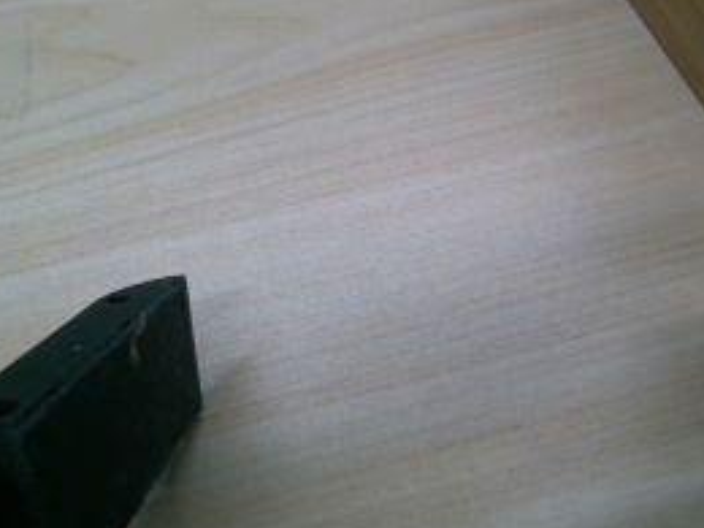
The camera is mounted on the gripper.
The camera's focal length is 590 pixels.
Measured from the camera, the point at x=607, y=169 is 4 inches away.
The depth of the point at x=513, y=120 is 5 inches.
The nearer to the camera, of the point at x=315, y=312 and the point at x=312, y=23, is the point at x=315, y=312.
The camera is separated from the point at x=104, y=147 by 5 inches.
